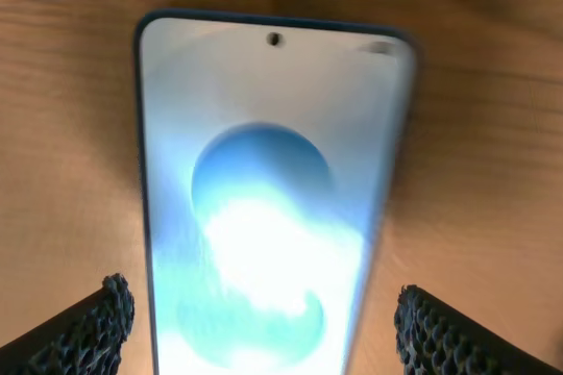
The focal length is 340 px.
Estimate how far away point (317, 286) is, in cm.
12.7
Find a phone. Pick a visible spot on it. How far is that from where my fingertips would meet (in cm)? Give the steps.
Where the fingertips would meet: pixel (260, 307), depth ≈ 9.5 cm
Phone: pixel (274, 94), depth ≈ 10.1 cm
Forward = object depth - fingertip depth = 10.1 - 9.5 = 0.6 cm
Right of the fingertips ≈ 0.4 cm
Down from the fingertips ≈ -6.2 cm
Total distance = sqrt(forward^2 + right^2 + down^2) = sqrt(0.6^2 + 0.4^2 + (-6.2)^2) = 6.2 cm
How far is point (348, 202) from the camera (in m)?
0.115
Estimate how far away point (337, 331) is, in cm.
13.6
